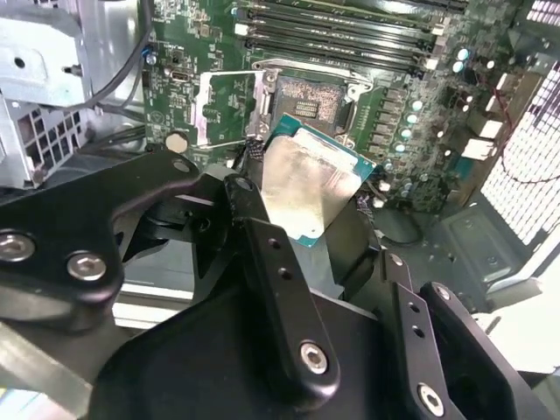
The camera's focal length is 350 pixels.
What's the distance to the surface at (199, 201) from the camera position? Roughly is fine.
4 inches.
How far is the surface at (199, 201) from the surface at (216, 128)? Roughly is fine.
Straight line: 9 inches.
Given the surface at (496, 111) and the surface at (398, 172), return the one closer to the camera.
That would be the surface at (496, 111).
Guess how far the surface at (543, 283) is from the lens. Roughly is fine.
Somewhere near 9 inches.
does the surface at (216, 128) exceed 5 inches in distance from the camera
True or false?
true
